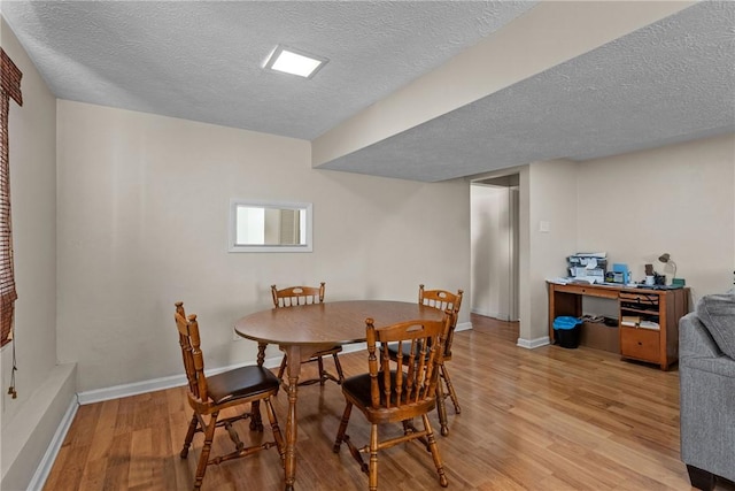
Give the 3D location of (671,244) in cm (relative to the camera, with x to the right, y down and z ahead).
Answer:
(319, -1, 371)

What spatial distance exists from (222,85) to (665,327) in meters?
4.27

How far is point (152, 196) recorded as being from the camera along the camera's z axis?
2.95 metres

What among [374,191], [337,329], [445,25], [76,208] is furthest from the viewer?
[374,191]

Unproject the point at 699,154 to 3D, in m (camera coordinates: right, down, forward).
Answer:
(3.32, -0.90, 3.52)

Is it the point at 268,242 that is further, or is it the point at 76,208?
the point at 268,242

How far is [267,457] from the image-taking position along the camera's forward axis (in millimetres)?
2020

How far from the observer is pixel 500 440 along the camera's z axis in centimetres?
215

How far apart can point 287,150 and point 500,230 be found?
12.2ft

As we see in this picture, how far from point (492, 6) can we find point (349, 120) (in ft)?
5.35

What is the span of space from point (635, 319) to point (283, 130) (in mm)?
3907

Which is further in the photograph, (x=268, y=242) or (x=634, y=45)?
(x=268, y=242)

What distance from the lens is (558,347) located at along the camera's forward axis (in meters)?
4.05

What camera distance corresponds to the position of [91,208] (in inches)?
107

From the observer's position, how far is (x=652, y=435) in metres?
2.18

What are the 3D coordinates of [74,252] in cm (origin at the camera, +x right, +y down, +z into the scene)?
(-221, 5, 266)

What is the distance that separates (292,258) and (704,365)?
308cm

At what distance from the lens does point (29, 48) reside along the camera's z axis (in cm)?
195

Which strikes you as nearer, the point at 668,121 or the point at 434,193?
the point at 668,121

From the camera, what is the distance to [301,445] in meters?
2.13

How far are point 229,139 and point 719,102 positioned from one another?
11.6ft

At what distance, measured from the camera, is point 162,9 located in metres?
1.60

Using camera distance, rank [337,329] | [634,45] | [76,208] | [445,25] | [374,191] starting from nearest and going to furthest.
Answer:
[634,45] < [445,25] < [337,329] < [76,208] < [374,191]
